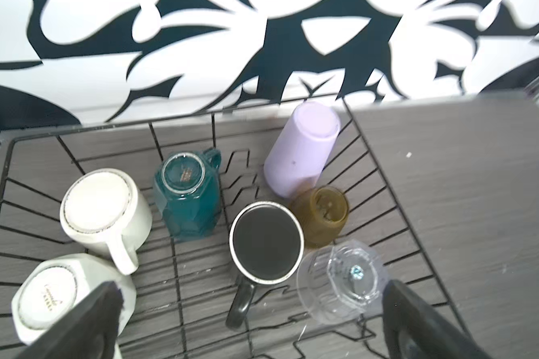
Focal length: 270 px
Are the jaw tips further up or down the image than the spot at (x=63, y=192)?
down
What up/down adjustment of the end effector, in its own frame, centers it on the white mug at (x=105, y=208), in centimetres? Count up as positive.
-10.2
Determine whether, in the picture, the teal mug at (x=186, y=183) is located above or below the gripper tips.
above
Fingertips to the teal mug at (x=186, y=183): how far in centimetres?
20.2
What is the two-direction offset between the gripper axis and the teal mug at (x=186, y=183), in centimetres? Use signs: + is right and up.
-6.3, -7.5
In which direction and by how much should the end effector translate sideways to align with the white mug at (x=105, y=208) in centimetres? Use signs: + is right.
-15.3
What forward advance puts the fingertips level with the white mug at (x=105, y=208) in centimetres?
17.1
